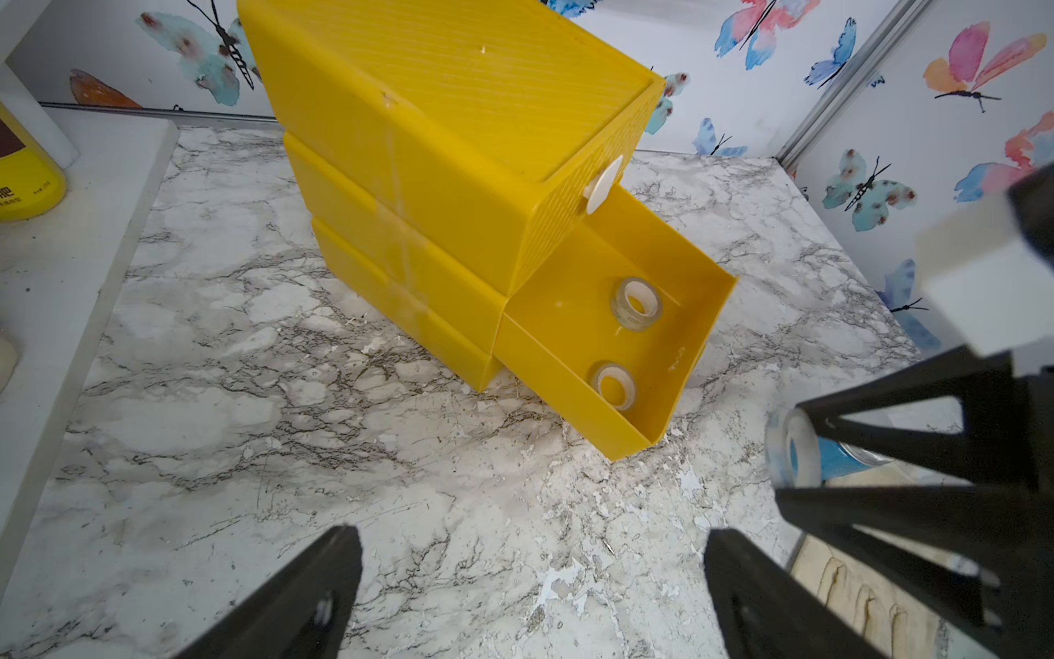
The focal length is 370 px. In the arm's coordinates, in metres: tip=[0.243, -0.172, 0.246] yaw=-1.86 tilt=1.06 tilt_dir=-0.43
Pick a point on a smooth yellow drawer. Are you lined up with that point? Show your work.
Smooth yellow drawer: at (411, 259)
Spot straight below the gripper: (457, 577)
Gap right in the image ≈ -0.062 m
Gap up in the image ≈ 0.177 m
Image right, in the arm's axes = (cos(yaw), sin(yaw)) = (cos(-1.86), sin(-1.86)) = (-0.285, -0.958)
Image up, in the arm's axes = (-sin(yaw), cos(yaw)) = (0.958, -0.285)
Move = gap right × image right + gap up × image up = -0.062 × (-0.285, -0.958) + 0.177 × (0.958, -0.285) = (0.187, 0.009) m
New position = tip + move = (0.243, -0.172) + (0.187, 0.009) = (0.430, -0.163) m
Distance to move = √(0.187² + 0.009²) = 0.187 m
Lined up (within 0.02 m)? 0.187 ≥ 0.02, so no
